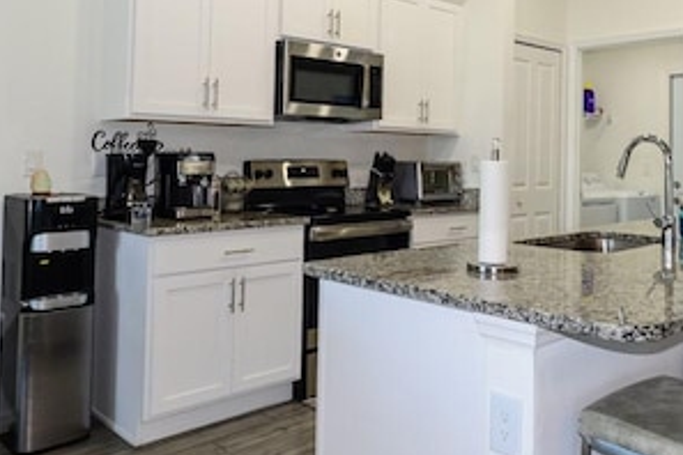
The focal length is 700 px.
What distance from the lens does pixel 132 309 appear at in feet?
9.99

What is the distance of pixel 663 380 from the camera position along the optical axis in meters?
1.74

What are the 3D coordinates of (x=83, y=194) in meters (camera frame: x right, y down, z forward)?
(-1.19, -0.16, 3.20)

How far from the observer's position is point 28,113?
3.16m

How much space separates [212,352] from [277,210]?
1000 millimetres

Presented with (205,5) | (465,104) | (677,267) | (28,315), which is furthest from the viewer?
(465,104)

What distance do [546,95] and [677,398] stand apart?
376cm

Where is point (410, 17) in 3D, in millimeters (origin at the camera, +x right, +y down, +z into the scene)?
(421, -1300, 4329)

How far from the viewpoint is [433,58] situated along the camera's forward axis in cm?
448

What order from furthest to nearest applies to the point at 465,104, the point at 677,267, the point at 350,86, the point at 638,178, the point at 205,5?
the point at 638,178, the point at 465,104, the point at 350,86, the point at 205,5, the point at 677,267

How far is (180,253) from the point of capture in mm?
3019

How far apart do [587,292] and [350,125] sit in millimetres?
2790

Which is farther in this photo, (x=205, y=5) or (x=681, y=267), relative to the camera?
(x=205, y=5)

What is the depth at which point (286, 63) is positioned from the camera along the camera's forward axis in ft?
11.9

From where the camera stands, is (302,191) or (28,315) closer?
(28,315)

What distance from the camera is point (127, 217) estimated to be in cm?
323

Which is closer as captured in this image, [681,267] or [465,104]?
[681,267]

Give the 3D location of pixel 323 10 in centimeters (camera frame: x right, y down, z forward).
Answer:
(-11, -120, 386)

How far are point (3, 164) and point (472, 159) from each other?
2.86m

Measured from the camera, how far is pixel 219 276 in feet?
10.4

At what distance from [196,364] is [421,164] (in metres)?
2.02

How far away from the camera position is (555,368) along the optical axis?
151cm

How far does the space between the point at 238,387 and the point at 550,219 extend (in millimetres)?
2921
